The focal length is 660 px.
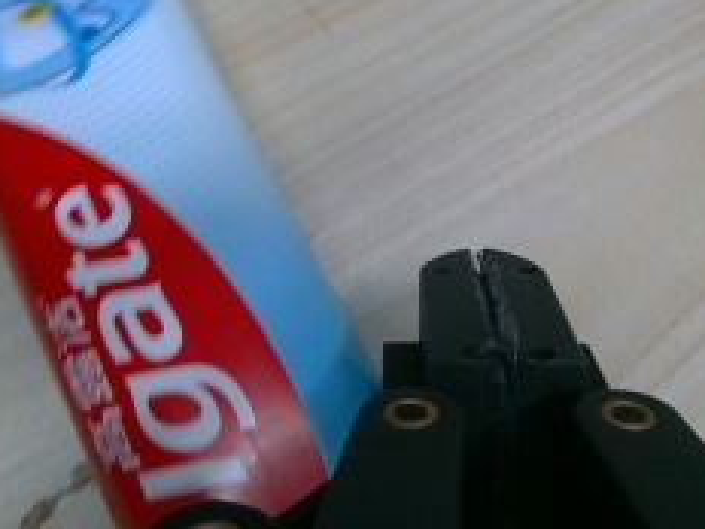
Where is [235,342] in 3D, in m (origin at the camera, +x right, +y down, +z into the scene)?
(-0.018, 0.012, 0.109)

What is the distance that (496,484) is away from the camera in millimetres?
79

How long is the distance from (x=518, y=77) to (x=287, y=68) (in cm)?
5.0

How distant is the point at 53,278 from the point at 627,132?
0.113 m

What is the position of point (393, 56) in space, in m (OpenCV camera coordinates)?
(0.009, -0.045, 0.143)

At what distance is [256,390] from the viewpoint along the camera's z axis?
0.343 ft

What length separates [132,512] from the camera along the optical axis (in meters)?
0.104

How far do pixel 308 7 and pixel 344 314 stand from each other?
2.82 inches

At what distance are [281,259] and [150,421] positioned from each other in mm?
33

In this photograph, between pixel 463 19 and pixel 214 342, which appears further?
pixel 463 19

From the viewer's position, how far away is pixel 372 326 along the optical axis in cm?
12.2

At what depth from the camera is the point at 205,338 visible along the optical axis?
108 mm

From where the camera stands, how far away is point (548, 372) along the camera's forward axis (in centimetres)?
7.5

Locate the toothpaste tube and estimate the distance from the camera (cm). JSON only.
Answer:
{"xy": [101, 238], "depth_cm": 11.3}

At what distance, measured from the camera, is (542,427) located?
0.251 feet

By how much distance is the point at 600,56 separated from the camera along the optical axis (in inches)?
5.56

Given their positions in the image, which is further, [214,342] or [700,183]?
[700,183]

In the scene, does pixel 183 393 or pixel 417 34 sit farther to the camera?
pixel 417 34
